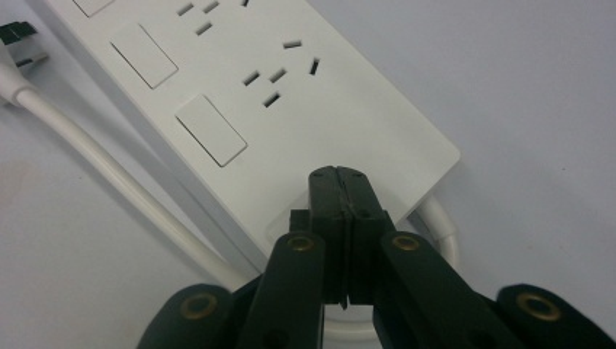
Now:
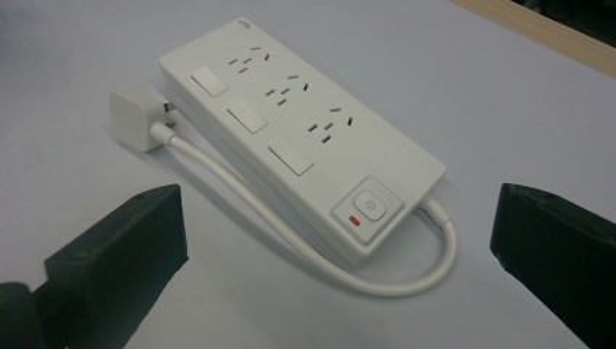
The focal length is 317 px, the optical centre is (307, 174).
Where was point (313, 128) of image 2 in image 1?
[251, 79]
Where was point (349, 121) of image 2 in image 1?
[313, 66]
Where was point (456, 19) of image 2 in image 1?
out of view
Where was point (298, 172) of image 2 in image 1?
[221, 160]
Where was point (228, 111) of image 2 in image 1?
[113, 45]
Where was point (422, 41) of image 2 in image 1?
out of view
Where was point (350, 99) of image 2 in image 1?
[320, 25]
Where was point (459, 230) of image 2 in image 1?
[465, 239]
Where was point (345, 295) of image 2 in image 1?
hidden
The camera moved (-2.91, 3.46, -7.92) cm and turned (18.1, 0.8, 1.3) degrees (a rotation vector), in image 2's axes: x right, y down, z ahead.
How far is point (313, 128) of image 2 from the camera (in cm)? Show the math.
Same point in image 1: (251, 79)
Lens distortion: small
Without the rotation = (251, 79) rotated by (-18.1, -0.8, -1.3) degrees = (248, 183)
Disparity in x = 248 − 313 = -65 px
Pixels from centre = 248 − 307 = -59 px
Depth = (focal length × move right − pixels from centre × move ahead) / disparity = (317 × (-2.91) − (-59) × (-7.92)) / (-65) = (-922.47 − 467.28) / (-65) = -1389.75 / (-65) = 21.4 cm
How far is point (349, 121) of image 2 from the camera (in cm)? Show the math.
Same point in image 1: (313, 66)
Lens distortion: small
Without the rotation = (313, 66) rotated by (-18.1, -0.8, -1.3) degrees = (307, 170)
Disparity in y = 170 − 121 = 49 px
Pixels from centre = 170 − 174 = -4 px
Depth = (focal length × move down − pixels from centre × move ahead) / disparity = (317 × 3.46 − (-4) × (-7.92)) / 49 = (1096.82 − 31.68) / 49 = 1065.14 / 49 = 21.7 cm
